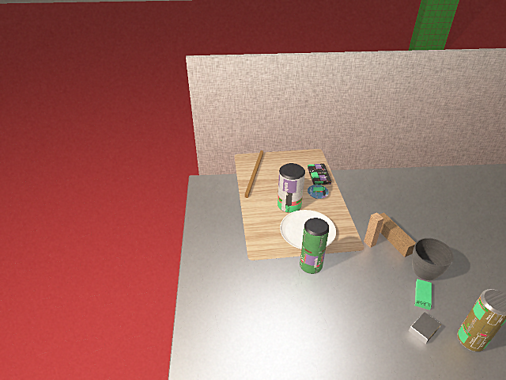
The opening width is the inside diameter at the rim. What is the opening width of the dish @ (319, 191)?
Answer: Roughly 57 mm.
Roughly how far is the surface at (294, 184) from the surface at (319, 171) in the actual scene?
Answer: Roughly 211 mm.
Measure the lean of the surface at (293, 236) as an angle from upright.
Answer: Roughly 90 degrees.
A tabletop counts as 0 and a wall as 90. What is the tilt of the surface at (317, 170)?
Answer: Roughly 0 degrees.
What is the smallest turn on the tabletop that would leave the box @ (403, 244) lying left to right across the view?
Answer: Roughly 64 degrees.
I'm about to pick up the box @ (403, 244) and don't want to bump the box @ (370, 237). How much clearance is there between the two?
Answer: Roughly 37 mm.
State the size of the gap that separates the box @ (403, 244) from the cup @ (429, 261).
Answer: Roughly 12 mm.
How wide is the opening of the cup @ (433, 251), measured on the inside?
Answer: Roughly 77 mm.
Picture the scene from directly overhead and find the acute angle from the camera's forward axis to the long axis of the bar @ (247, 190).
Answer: Roughly 13 degrees.
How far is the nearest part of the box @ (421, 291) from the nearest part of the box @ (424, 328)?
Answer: Roughly 20 mm.
